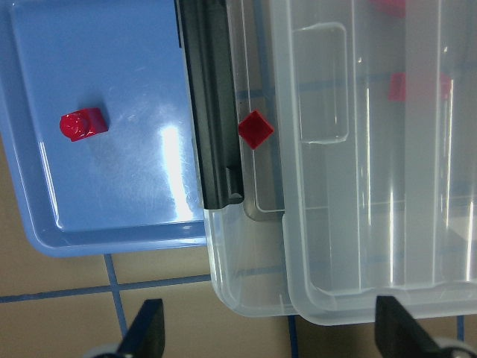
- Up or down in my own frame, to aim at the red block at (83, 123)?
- Up.
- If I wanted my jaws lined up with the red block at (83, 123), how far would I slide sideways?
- 188 mm to the left.
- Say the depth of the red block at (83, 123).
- 384 mm.
